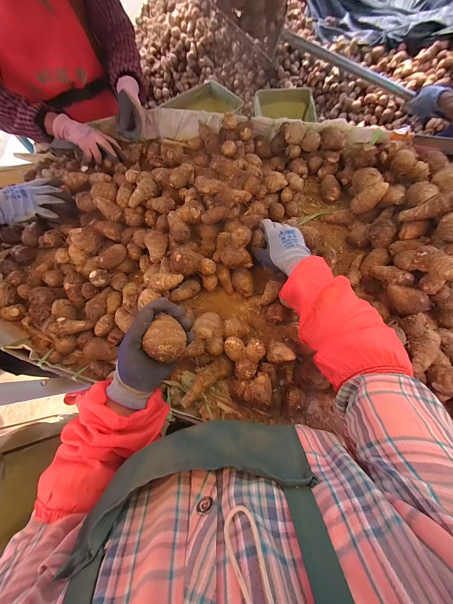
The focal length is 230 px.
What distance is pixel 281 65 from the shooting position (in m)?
1.58

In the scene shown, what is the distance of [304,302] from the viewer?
38.3cm

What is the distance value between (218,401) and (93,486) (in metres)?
0.22

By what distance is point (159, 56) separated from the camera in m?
1.68

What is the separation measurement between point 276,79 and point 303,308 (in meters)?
2.06

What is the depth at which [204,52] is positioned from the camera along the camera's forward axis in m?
1.58

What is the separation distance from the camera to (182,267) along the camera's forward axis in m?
0.47

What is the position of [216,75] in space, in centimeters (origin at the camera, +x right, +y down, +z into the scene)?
(-7.5, -162.9, 162.5)

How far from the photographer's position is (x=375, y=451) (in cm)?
20.9

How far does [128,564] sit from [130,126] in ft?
2.89

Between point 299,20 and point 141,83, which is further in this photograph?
point 299,20

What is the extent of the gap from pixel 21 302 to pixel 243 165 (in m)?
0.64

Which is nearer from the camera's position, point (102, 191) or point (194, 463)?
point (194, 463)

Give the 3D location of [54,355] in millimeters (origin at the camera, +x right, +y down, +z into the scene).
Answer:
(-348, 109, 458)

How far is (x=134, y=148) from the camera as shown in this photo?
0.71m

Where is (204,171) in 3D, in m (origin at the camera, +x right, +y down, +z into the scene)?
(-0.059, -0.343, 0.593)

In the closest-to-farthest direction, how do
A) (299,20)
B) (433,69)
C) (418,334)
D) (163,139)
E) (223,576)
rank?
(223,576), (418,334), (163,139), (433,69), (299,20)

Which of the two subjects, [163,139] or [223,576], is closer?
[223,576]

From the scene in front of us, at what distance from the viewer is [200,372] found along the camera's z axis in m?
0.41

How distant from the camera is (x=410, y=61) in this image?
1.49 meters

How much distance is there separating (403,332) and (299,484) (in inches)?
13.55

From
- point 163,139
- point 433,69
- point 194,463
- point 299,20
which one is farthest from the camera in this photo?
point 299,20

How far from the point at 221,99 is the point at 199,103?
113mm
